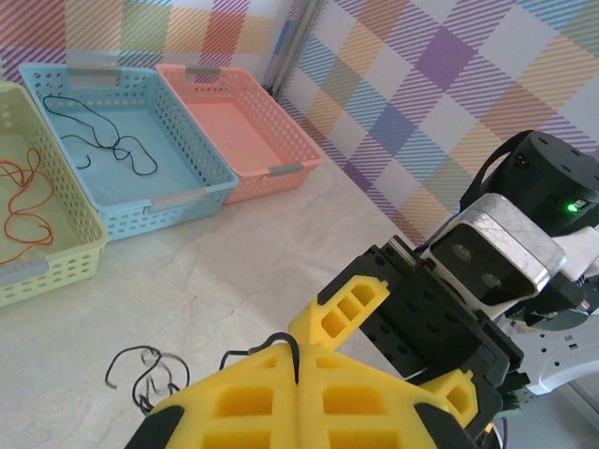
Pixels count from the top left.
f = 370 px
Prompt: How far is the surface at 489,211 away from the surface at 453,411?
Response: As the crow flies, the surface at 489,211 to the surface at 453,411 is 9.6 cm.

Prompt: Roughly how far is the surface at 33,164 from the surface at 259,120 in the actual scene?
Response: Going straight from the surface at 33,164 to the surface at 259,120 covers 42.7 cm.

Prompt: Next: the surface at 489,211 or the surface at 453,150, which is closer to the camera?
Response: Between the surface at 489,211 and the surface at 453,150, the one that comes first in depth is the surface at 489,211.

